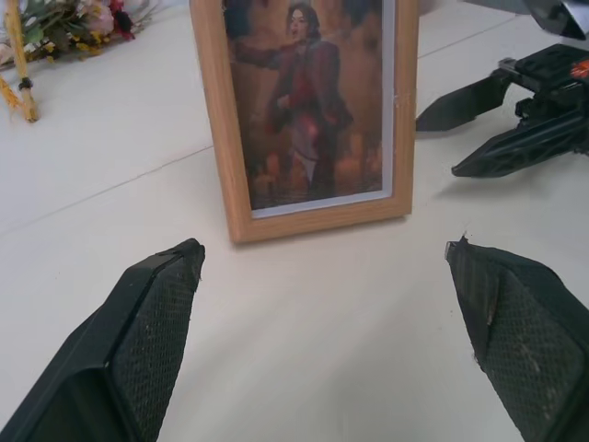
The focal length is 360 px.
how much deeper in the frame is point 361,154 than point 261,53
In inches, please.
1.3
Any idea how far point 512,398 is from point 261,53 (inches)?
8.1
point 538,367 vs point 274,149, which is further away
point 274,149
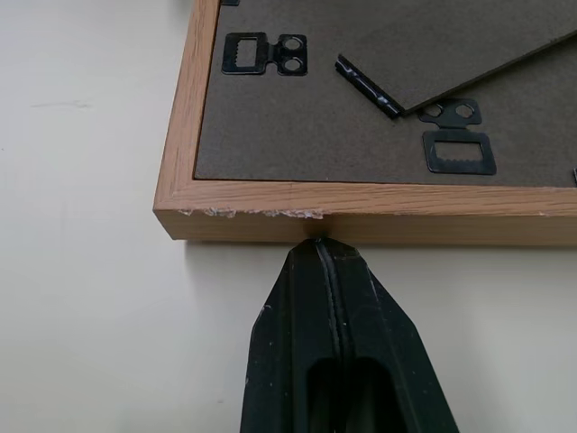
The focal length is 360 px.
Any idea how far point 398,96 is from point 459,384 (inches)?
3.2
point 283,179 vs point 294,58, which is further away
point 294,58
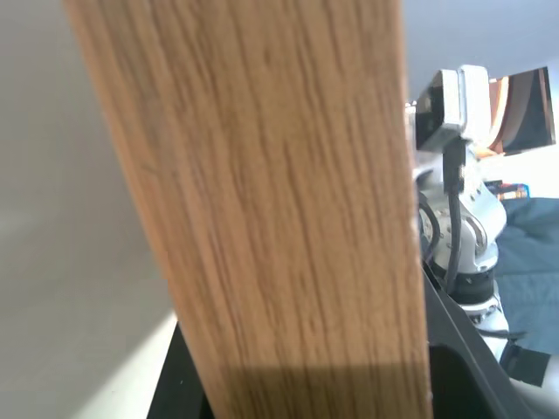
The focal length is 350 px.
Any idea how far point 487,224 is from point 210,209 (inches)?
11.1
